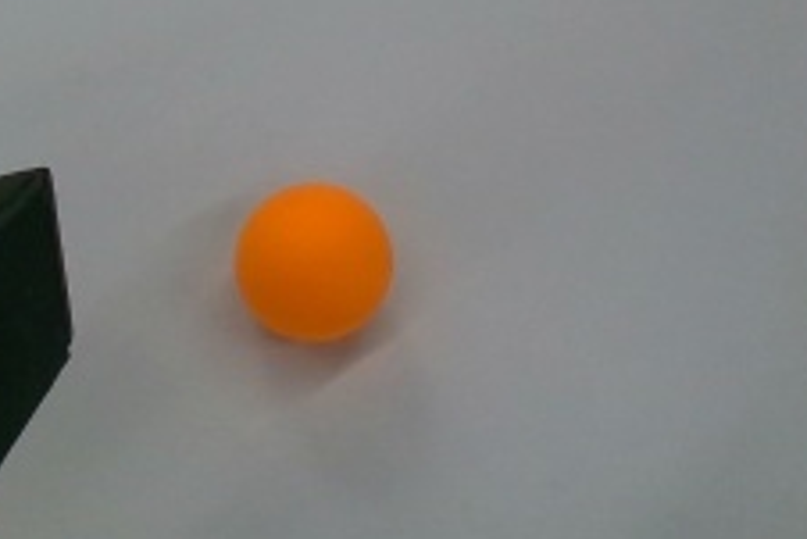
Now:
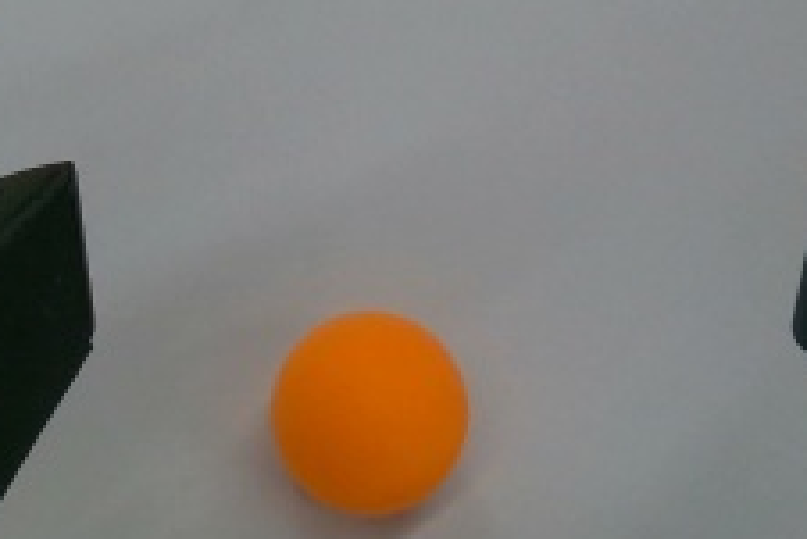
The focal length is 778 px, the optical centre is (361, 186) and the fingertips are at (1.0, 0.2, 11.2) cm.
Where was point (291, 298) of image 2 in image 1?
[250, 193]
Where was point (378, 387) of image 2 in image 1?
[318, 235]
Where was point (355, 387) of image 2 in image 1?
[300, 236]
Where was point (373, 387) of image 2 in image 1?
[314, 235]
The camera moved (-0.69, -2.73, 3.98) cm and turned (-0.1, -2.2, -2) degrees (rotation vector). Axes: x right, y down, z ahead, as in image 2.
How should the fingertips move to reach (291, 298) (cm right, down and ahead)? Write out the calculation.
Same point in image 1: (250, 193)
Lens distortion: small
Without the rotation = (250, 193) rotated by (0.1, 2.2, 2) degrees = (280, 188)
Shift in y = 188 - 298 = -110 px
Pixels from centre = 188 - 186 = 2 px
Depth = (focal length · move down - pixels from centre · move ahead) / shift = (778 · (-2.73) - 2 · 3.98) / (-110) = (-2123.94 - 7.96) / (-110) = -2131.9 / (-110) = 19.4 cm
Right of the camera = (x - centre x) · depth / focal length = (291 - 361) · 19.4 / 778 = -1.7 cm
Down from the camera = (y - centre y) · depth / focal length = (298 - 186) · 19.4 / 778 = 2.8 cm
From the fingertips = (right, down, depth) - fingertips = (-1.7, 2.8, 19.4) - (1.0, 0.2, 11.2) = (-2.7, 2.6, 8.2) cm
Would the fingertips close on that exact spot? no
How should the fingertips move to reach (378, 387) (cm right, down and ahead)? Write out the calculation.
Same point in image 1: (318, 235)
Lens distortion: small
Without the rotation = (318, 235) rotated by (0.1, 2.2, 2) degrees = (346, 233)
Shift in y = 233 - 387 = -154 px
Pixels from centre = 233 - 186 = 47 px
Depth = (focal length · move down - pixels from centre · move ahead) / shift = (778 · (-2.73) - 47 · 3.98) / (-154) = (-2123.94 - 187.06) / (-154) = -2311 / (-154) = 15.0 cm
Right of the camera = (x - centre x) · depth / focal length = (378 - 361) · 15.0 / 778 = 0.3 cm
Down from the camera = (y - centre y) · depth / focal length = (387 - 186) · 15.0 / 778 = 3.9 cm
From the fingertips = (right, down, depth) - fingertips = (0.3, 3.9, 15.0) - (1.0, 0.2, 11.2) = (-0.7, 3.7, 3.8) cm
Would the fingertips close on that exact spot? no
